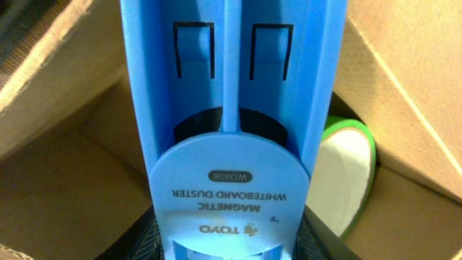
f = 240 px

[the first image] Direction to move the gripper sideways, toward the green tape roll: right.
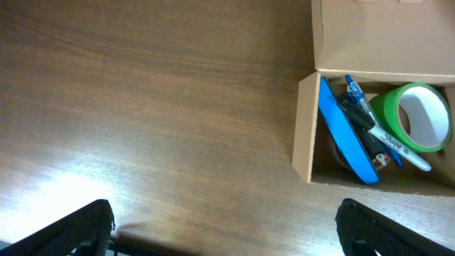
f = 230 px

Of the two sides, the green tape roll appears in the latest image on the right.
